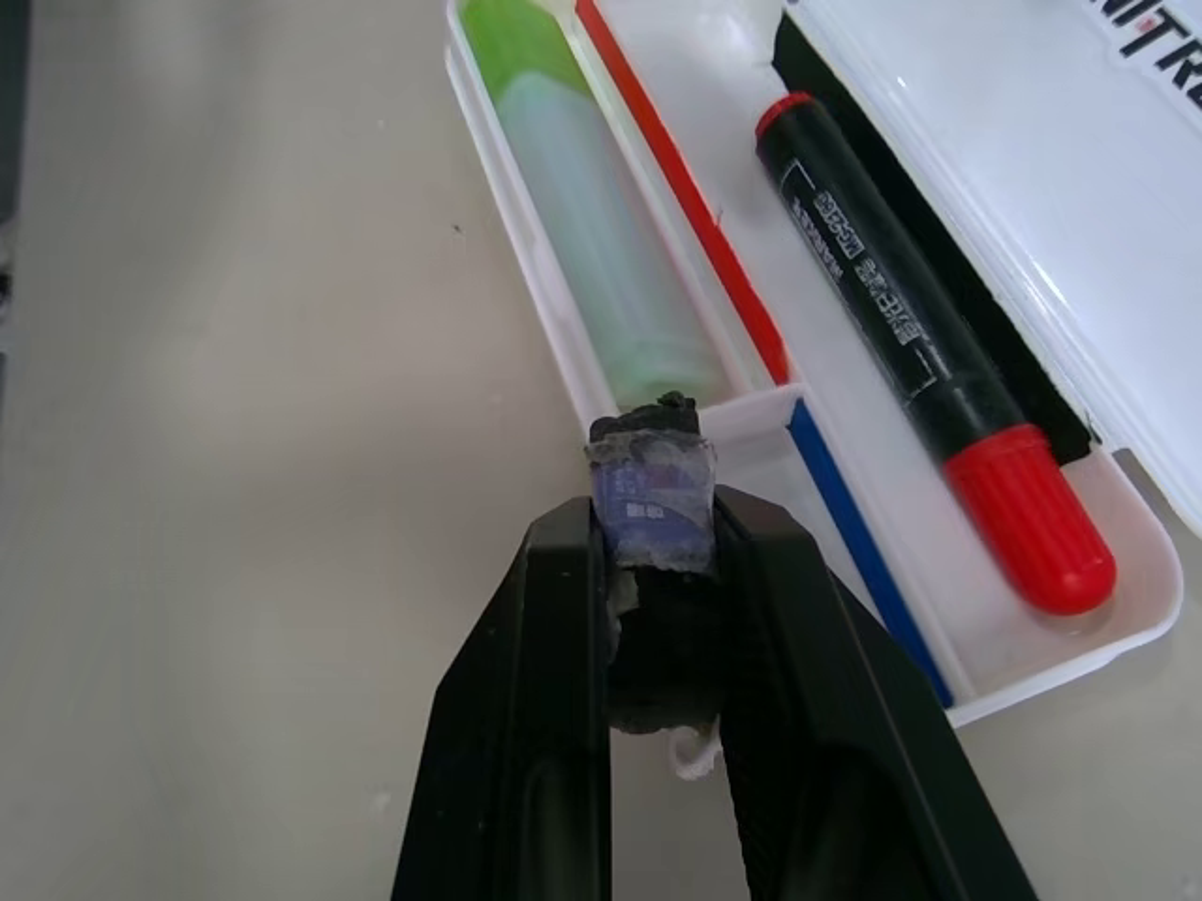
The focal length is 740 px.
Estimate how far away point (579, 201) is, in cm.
14.3
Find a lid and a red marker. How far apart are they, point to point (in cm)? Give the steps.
Lid: pixel (1148, 38), depth ≈ 13.3 cm
Red marker: pixel (902, 340), depth ≈ 14.3 cm
Offset across the image ≈ 6.7 cm
Depth offset = 14.3 − 13.3 = 1.0 cm
Distance = √(offset across the image² + depth offset²) = √(6.7² + 1.0²) = 6.8 cm
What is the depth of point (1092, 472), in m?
0.135
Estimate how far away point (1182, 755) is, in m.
0.126
